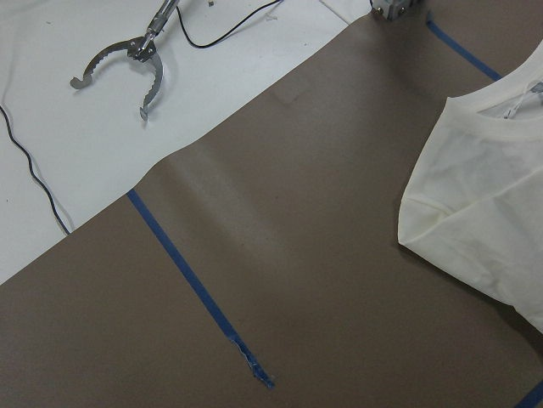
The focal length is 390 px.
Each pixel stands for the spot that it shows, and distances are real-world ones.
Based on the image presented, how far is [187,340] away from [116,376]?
7.5cm

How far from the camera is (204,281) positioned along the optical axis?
0.399 metres

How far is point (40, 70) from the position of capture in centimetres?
66.1

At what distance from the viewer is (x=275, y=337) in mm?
373

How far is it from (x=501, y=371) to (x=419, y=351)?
69mm

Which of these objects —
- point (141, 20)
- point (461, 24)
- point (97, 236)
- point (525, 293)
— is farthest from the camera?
point (141, 20)

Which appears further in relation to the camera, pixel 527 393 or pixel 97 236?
pixel 97 236

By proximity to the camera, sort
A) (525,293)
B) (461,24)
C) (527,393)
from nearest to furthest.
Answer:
(527,393) → (525,293) → (461,24)

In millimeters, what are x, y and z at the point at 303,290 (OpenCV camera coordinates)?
(31, 82, 385)

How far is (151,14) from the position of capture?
678mm

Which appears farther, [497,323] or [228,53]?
[228,53]

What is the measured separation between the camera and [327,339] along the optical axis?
36.7 centimetres

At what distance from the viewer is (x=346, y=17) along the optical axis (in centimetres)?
62.7

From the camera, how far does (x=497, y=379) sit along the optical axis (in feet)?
1.110

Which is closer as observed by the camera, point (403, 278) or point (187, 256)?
point (403, 278)

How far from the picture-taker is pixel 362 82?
0.459 meters

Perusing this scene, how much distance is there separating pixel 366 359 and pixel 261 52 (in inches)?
18.74

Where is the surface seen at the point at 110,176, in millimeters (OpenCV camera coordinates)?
(-235, -43, 575)

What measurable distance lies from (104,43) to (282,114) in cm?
39.8

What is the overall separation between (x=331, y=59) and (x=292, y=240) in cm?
22.8

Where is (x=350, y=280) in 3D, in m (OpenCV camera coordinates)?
(0.077, 0.072, 0.383)

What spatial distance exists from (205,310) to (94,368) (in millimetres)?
120

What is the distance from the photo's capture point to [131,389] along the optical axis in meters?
0.370
